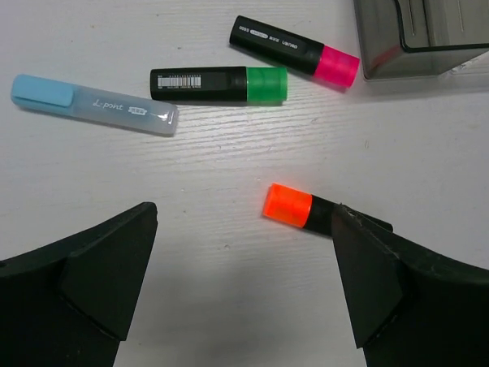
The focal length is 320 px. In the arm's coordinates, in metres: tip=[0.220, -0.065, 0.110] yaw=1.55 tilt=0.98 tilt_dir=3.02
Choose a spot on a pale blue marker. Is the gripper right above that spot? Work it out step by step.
Pale blue marker: pixel (93, 105)
Spot straight below the gripper: (228, 208)
Error right in the picture ≈ -0.100 m
Error up in the picture ≈ 0.075 m
Picture right, in the arm's axes = (cos(yaw), sin(yaw)) = (cos(1.55), sin(1.55)) = (0.021, 1.000)
Picture up, in the arm's axes = (-sin(yaw), cos(yaw)) = (-1.000, 0.021)
Move = error right × picture right + error up × picture up = -0.100 × (0.021, 1.000) + 0.075 × (-1.000, 0.021) = (-0.077, -0.098) m
Target = tip + move = (0.220, -0.065) + (-0.077, -0.098) = (0.143, -0.163) m
Distance to move = √((-0.077)² + (-0.098)²) = 0.125 m
Lined up (within 0.02 m)? 0.125 ≥ 0.02, so no
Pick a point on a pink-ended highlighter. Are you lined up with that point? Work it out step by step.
Pink-ended highlighter: pixel (294, 49)
Spot straight below the gripper: (228, 208)
Error right in the picture ≈ 0.048 m
Error up in the picture ≈ 0.124 m
Picture right, in the arm's axes = (cos(yaw), sin(yaw)) = (cos(1.55), sin(1.55)) = (0.021, 1.000)
Picture up, in the arm's axes = (-sin(yaw), cos(yaw)) = (-1.000, 0.021)
Move = error right × picture right + error up × picture up = 0.048 × (0.021, 1.000) + 0.124 × (-1.000, 0.021) = (-0.123, 0.051) m
Target = tip + move = (0.220, -0.065) + (-0.123, 0.051) = (0.097, -0.014) m
Distance to move = √((-0.123)² + 0.051²) = 0.133 m
Lined up (within 0.02 m)? 0.133 ≥ 0.02, so no
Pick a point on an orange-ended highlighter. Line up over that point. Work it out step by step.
Orange-ended highlighter: pixel (296, 206)
Spot straight below the gripper: (228, 208)
Error right in the picture ≈ 0.050 m
Error up in the picture ≈ 0.002 m
Picture right, in the arm's axes = (cos(yaw), sin(yaw)) = (cos(1.55), sin(1.55)) = (0.021, 1.000)
Picture up, in the arm's axes = (-sin(yaw), cos(yaw)) = (-1.000, 0.021)
Move = error right × picture right + error up × picture up = 0.050 × (0.021, 1.000) + 0.002 × (-1.000, 0.021) = (-0.001, 0.050) m
Target = tip + move = (0.220, -0.065) + (-0.001, 0.050) = (0.219, -0.015) m
Distance to move = √((-0.001)² + 0.050²) = 0.050 m
Lined up already (within 0.02 m)? 0.050 ≥ 0.02, so no
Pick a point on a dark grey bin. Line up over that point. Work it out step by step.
Dark grey bin: pixel (430, 22)
Spot straight below the gripper: (228, 208)
Error right in the picture ≈ 0.124 m
Error up in the picture ≈ 0.122 m
Picture right, in the arm's axes = (cos(yaw), sin(yaw)) = (cos(1.55), sin(1.55)) = (0.021, 1.000)
Picture up, in the arm's axes = (-sin(yaw), cos(yaw)) = (-1.000, 0.021)
Move = error right × picture right + error up × picture up = 0.124 × (0.021, 1.000) + 0.122 × (-1.000, 0.021) = (-0.119, 0.127) m
Target = tip + move = (0.220, -0.065) + (-0.119, 0.127) = (0.101, 0.062) m
Distance to move = √((-0.119)² + 0.127²) = 0.174 m
Lined up already (within 0.02 m)? 0.174 ≥ 0.02, so no
